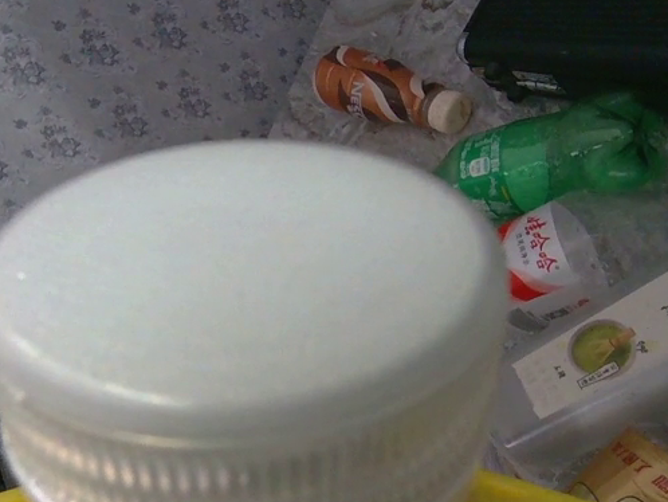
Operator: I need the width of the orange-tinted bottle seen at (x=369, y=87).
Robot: approx. 48 mm
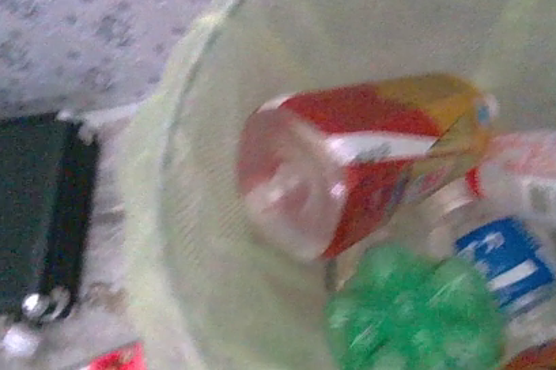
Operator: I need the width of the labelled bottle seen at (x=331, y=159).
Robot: approx. 71 mm
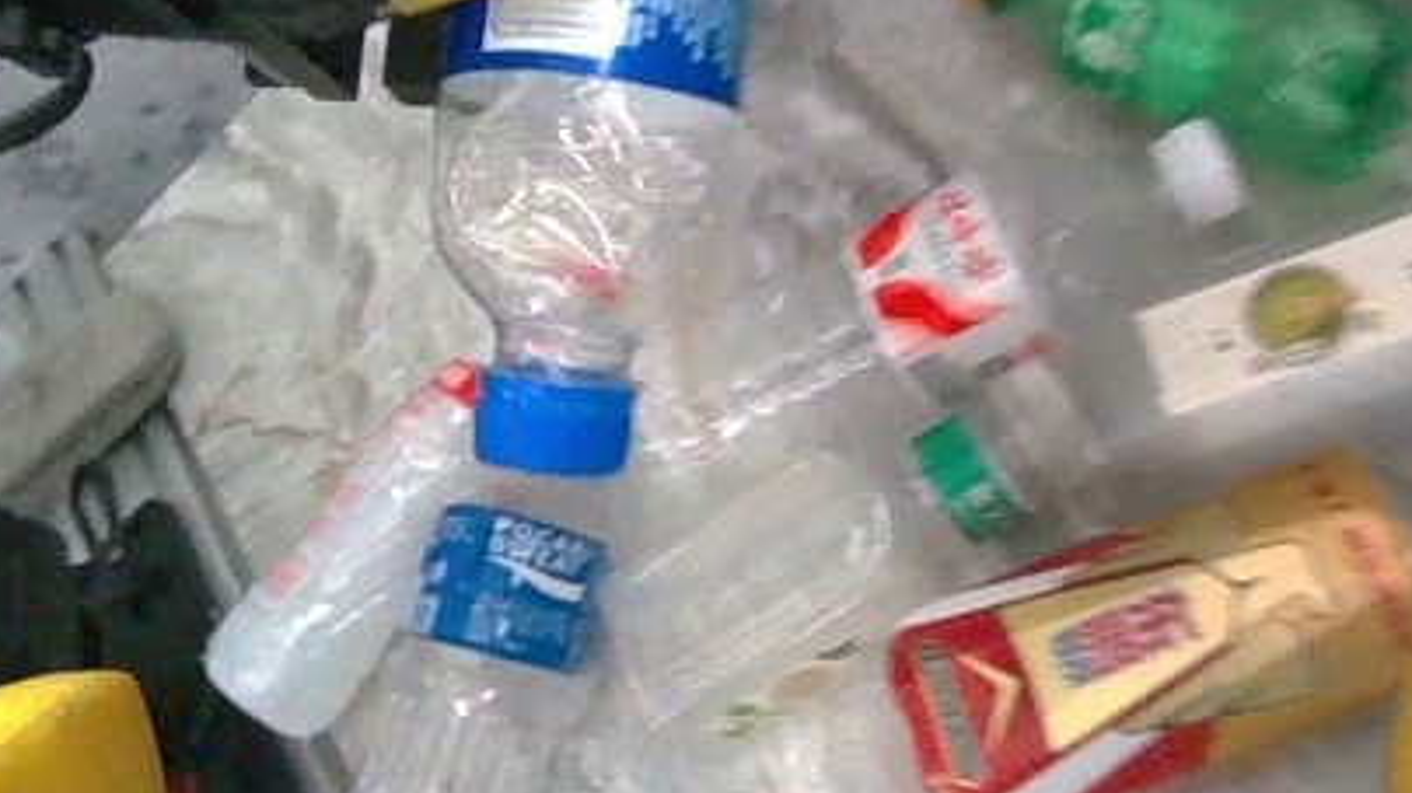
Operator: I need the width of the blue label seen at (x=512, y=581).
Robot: approx. 61 mm
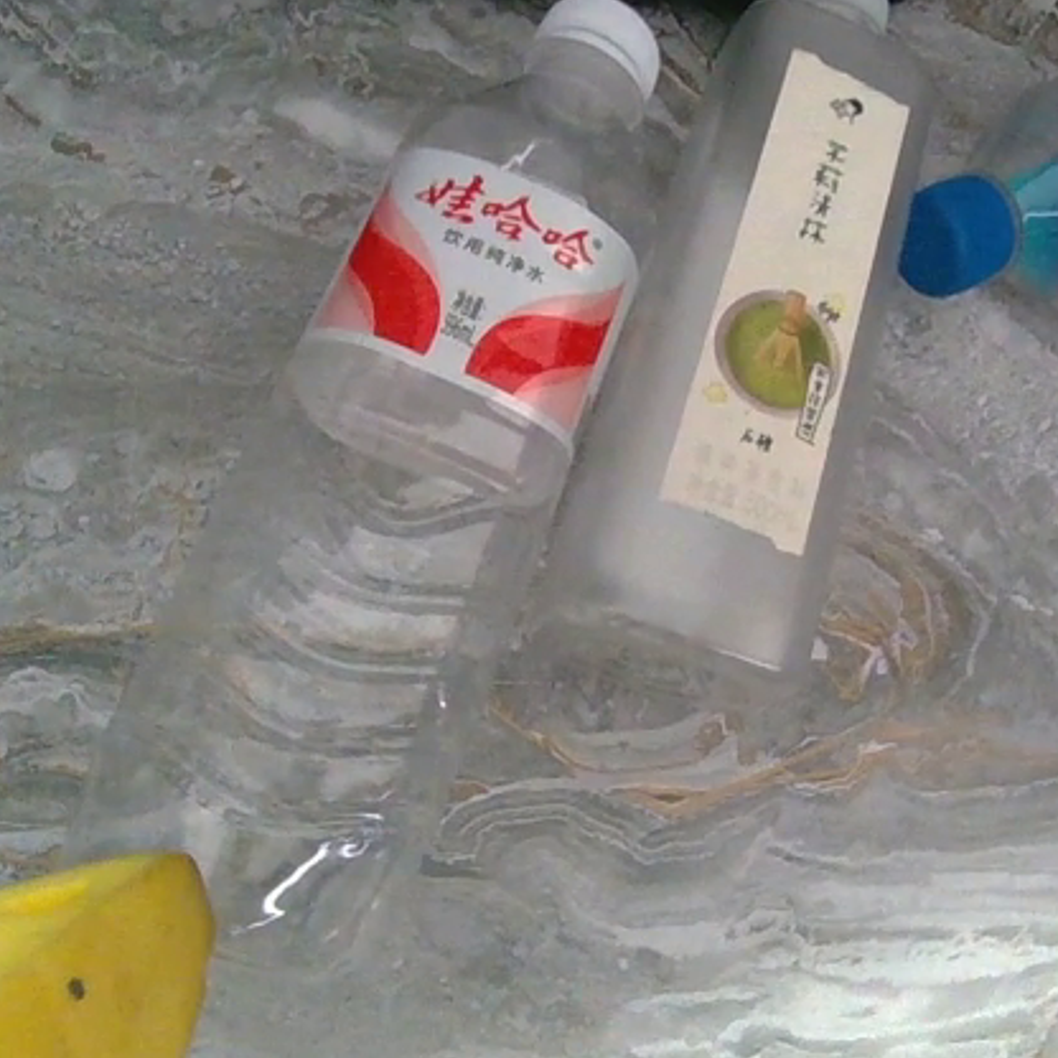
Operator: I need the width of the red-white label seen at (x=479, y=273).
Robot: approx. 53 mm
